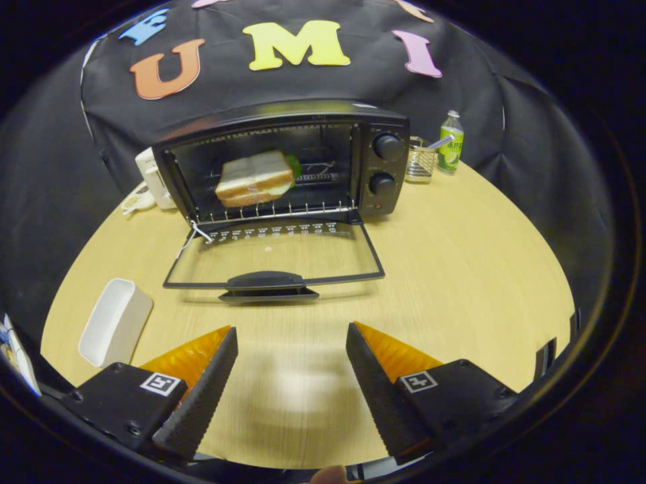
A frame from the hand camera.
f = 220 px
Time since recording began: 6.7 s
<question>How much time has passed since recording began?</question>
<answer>6.7 s have passed since recording began.</answer>
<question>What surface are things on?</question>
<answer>They are on a light wooden table.</answer>
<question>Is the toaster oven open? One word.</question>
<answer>Yes</answer>
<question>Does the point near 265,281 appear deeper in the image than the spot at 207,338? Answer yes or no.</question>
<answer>Yes</answer>
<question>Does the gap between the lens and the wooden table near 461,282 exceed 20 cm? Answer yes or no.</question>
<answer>Yes</answer>
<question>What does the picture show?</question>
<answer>A two-jawed gripper faces an open black toaster oven with a sandwich inside, with a bottle and a white container nearby.</answer>
